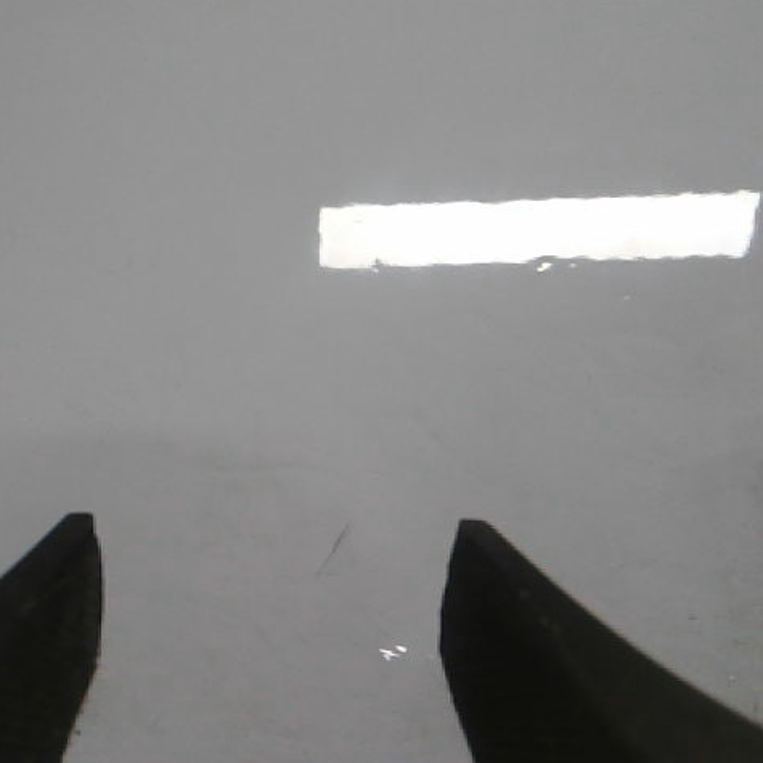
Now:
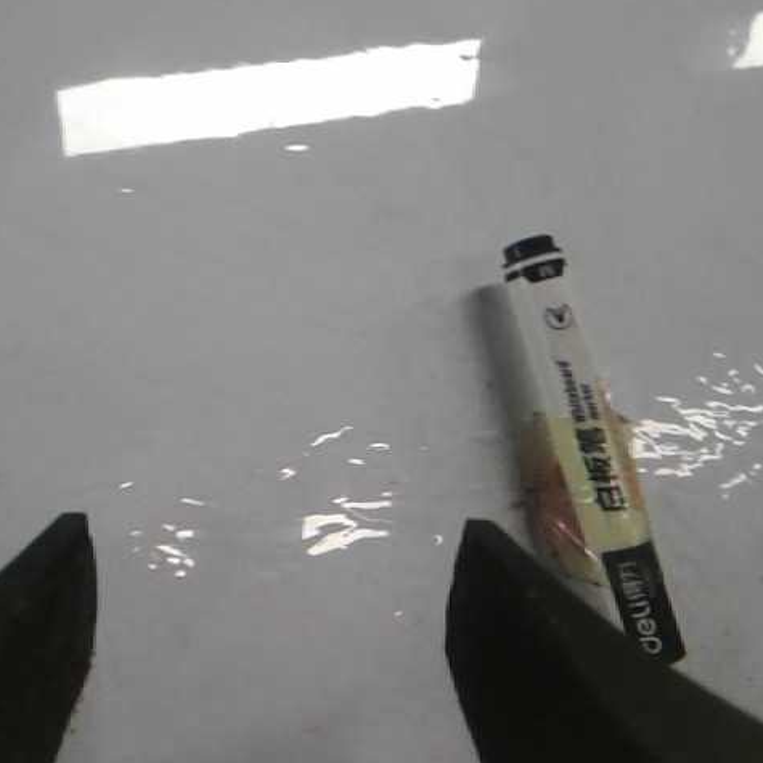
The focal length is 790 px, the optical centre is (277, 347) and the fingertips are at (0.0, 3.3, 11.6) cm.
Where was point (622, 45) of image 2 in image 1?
out of view
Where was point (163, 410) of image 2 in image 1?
[488, 501]
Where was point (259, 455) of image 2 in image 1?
[567, 560]
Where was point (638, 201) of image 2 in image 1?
out of view
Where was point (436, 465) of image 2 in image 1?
[739, 611]
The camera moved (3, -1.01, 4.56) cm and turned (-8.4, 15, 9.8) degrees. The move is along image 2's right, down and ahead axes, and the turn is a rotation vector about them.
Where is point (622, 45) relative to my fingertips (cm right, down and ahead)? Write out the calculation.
In image 1: out of view, so can't triangulate
Depth by eye ≈ 23.1 cm
Right of the camera ≈ 10.0 cm
Down from the camera ≈ -8.7 cm
Offset = (right, down, depth) − fingertips = (10.0, -8.7, 23.1) − (0.0, 3.3, 11.6) = (10.0, -12.0, 11.5) cm
Between the fingers? no
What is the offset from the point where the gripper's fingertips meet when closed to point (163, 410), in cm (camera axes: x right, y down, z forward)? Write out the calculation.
In image 1: (488, 501)
Lens distortion: small
With the camera's turn undone = (488, 501) rotated by (8.4, -15, -9.8) degrees = (288, 361)
Disparity in x = 288 − 163 = 125 px
Pixels from centre = 288 − 277 = 11 px
Depth = (focal length × move right − pixels from centre × move ahead) ÷ disparity = (790 × 3 − 11 × 4.56) ÷ 125 = (2370 − 50.16) ÷ 125 = 2319.84 ÷ 125 = 18.6 cm
Right of the camera = (x − centre x) × depth ÷ focal length = (163 − 277) × 18.6 ÷ 790 = -2.7 cm
Down from the camera = (y − centre y) × depth ÷ focal length = (410 − 347) × 18.6 ÷ 790 = 1.5 cm
Offset = (right, down, depth) − fingertips = (-2.7, 1.5, 18.6) − (0.0, 3.3, 11.6) = (-2.7, -1.8, 7.0) cm
Between the fingers? no
